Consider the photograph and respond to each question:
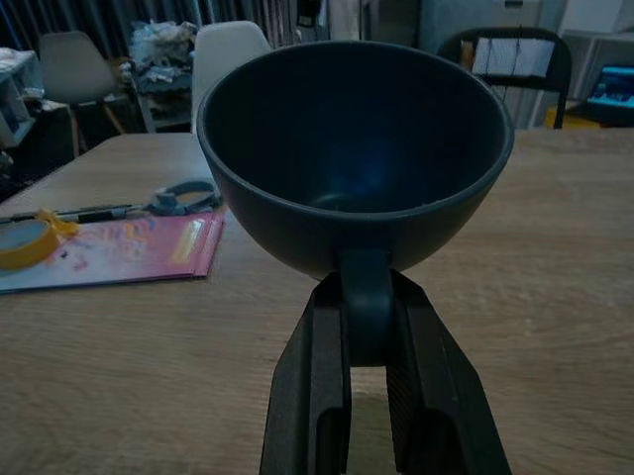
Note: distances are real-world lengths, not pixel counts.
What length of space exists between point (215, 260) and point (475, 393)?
0.252m

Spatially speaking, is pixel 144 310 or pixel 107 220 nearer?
pixel 144 310

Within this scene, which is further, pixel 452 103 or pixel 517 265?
pixel 517 265

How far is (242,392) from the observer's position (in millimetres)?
202

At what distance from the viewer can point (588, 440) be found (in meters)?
0.170

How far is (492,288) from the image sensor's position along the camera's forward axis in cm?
25.5

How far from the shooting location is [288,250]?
0.342ft

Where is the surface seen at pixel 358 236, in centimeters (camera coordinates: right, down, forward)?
(1.0, 0.1, 8.8)

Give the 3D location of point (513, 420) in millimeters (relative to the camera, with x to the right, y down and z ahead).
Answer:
(89, 84, 180)

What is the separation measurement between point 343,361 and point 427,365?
0.048 ft

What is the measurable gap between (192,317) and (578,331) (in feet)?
0.729

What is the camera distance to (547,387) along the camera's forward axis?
193 millimetres

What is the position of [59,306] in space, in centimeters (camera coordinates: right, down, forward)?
(-16.8, 4.8, 26.7)

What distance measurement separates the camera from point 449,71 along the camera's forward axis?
131 mm

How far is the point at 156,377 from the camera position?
21.3cm

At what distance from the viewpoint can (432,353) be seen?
0.073 m

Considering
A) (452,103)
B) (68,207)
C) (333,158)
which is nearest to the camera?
(452,103)

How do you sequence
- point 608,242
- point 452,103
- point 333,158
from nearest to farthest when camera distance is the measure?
point 452,103 < point 333,158 < point 608,242

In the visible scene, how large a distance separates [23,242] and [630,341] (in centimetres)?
39.7

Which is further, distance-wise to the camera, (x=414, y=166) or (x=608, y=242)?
(x=608, y=242)

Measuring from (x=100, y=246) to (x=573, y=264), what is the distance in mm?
345

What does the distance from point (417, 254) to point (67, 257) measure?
29.8 cm

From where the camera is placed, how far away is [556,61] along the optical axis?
1.078 meters
